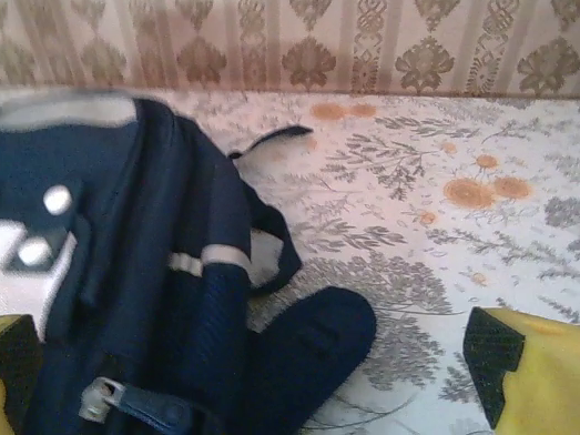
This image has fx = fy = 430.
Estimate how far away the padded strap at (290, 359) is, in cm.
24.4
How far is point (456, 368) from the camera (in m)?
0.267
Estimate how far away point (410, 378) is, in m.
0.264
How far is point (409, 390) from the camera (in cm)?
26.0
